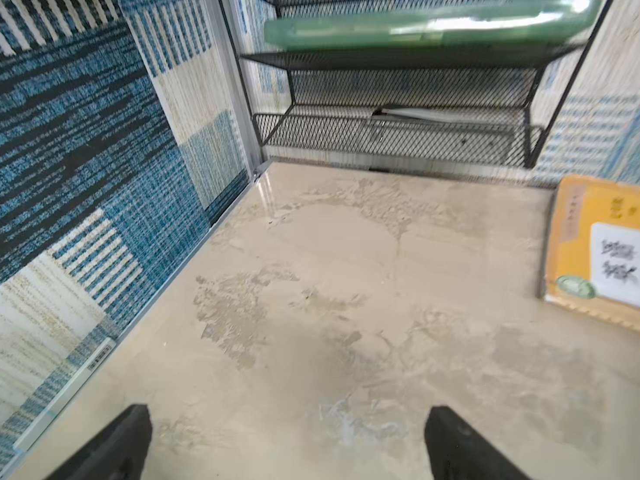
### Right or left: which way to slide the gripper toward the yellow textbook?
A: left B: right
B

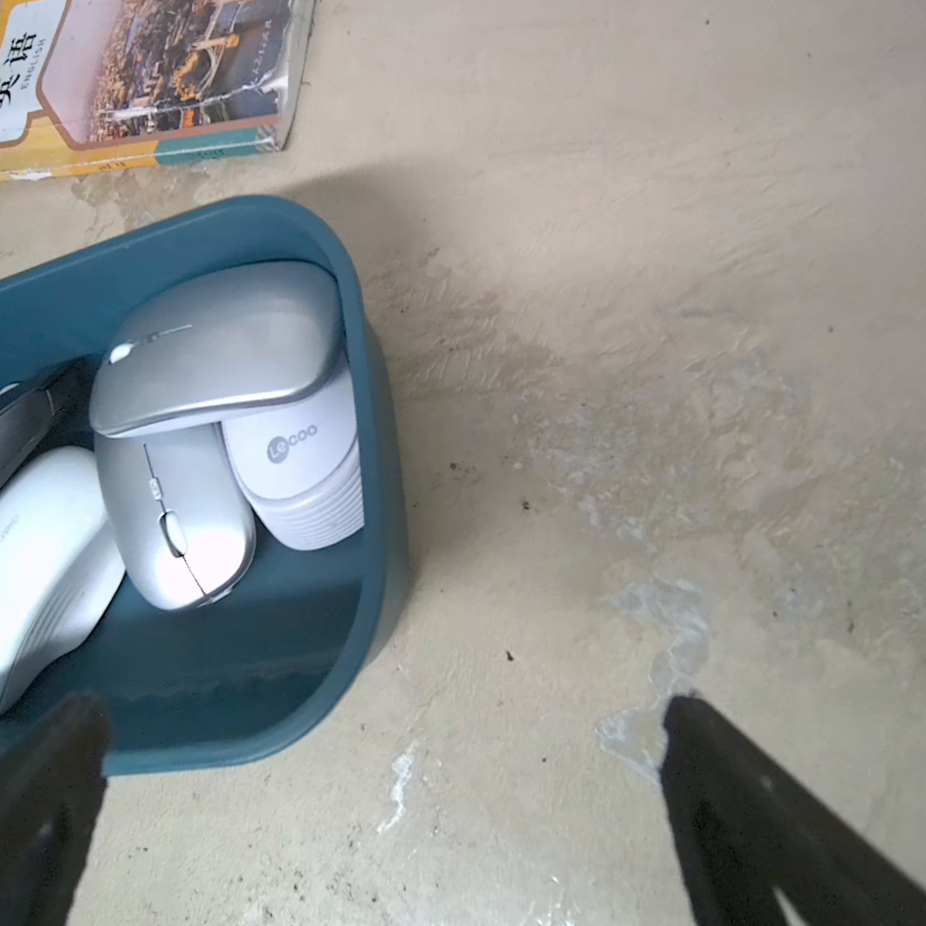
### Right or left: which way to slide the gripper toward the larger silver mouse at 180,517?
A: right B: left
B

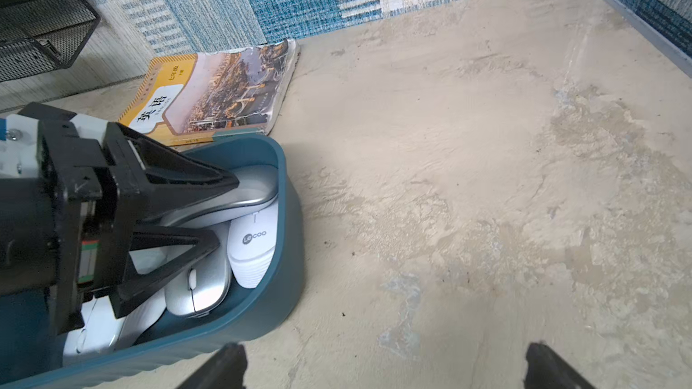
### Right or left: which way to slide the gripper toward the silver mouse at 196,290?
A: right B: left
B

